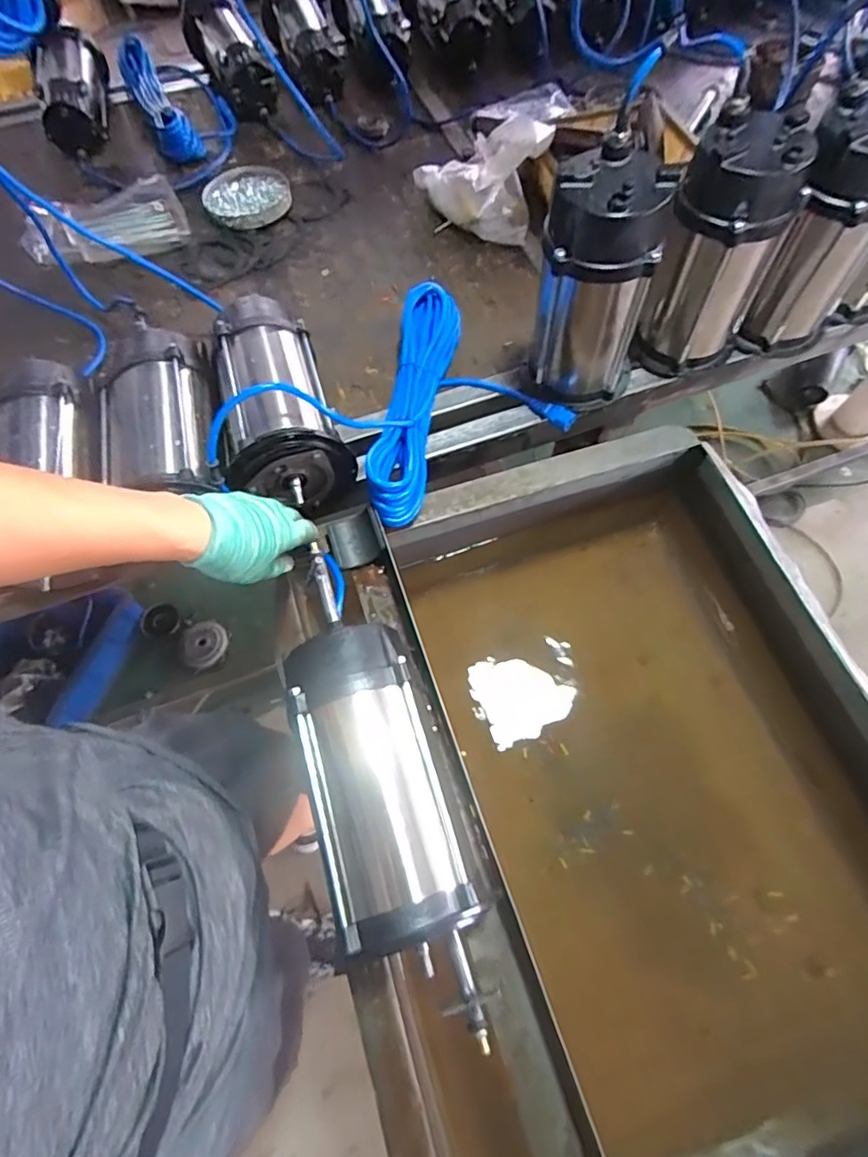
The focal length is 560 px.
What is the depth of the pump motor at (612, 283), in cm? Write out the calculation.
Edge pixels: (629, 131), (566, 403)
True size: about 32.3 cm
Size in the image = sqrt((629 - 566)^2 + (403 - 131)^2) = 279 px
Distance = focal length * true size / size in the image = 560 * 32.3 / 279 = 64.8 cm
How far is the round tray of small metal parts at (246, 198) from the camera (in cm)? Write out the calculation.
Edge pixels: (201, 197), (292, 197)
True size: about 15.3 cm
Size in the image = 292 - 201 = 91 px
Distance = focal length * true size / size in the image = 560 * 15.3 / 91 = 94.2 cm
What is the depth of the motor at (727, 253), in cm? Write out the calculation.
Edge pixels: (794, 109), (661, 374)
True size: about 35.1 cm
Size in the image = sqrt((794 - 661)^2 + (374 - 109)^2) = 297 px
Distance = focal length * true size / size in the image = 560 * 35.1 / 297 = 66.2 cm
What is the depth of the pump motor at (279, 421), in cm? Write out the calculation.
Edge pixels: (235, 299), (317, 515)
True size: about 27.6 cm
Size in the image = sqrt((317 - 235)^2 + (515 - 299)^2) = 231 px
Distance = focal length * true size / size in the image = 560 * 27.6 / 231 = 66.9 cm
